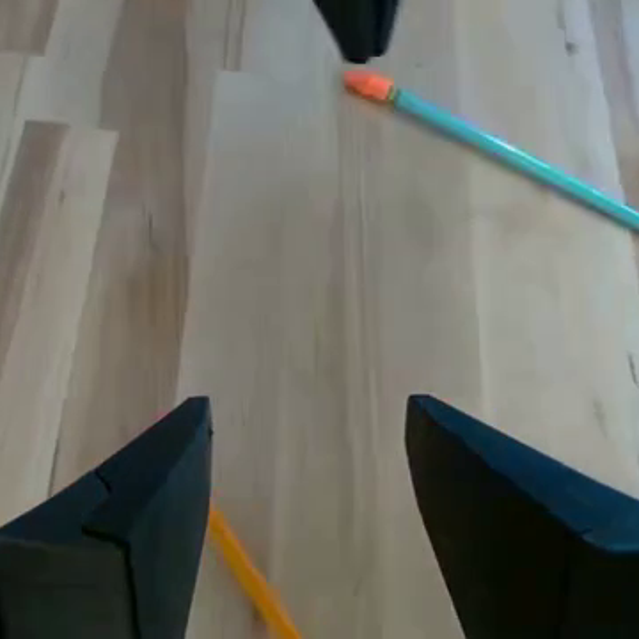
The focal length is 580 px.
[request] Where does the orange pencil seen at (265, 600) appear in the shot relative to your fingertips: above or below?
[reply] below
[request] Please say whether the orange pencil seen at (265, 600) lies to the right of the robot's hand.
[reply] no
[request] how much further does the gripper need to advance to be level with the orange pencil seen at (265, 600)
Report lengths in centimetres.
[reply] 6.9
